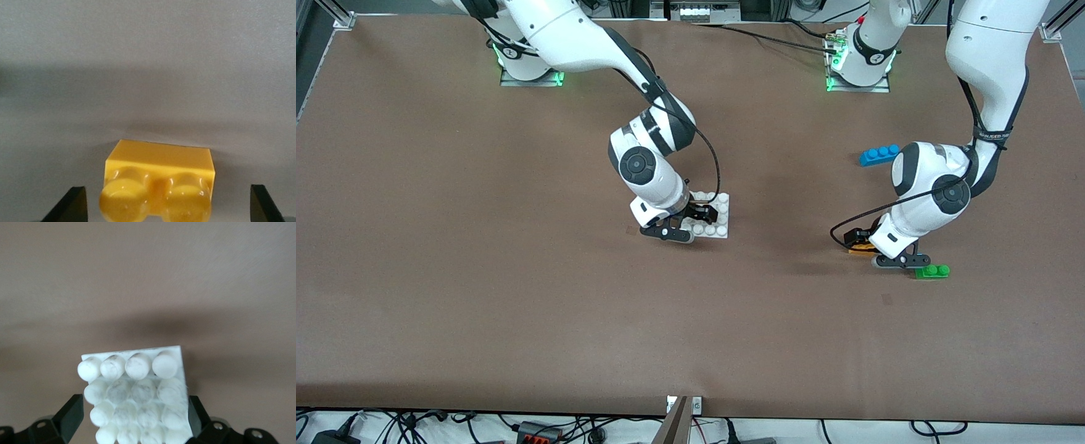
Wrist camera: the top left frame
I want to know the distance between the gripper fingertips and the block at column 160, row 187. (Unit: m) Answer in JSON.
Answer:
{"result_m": 0.010}
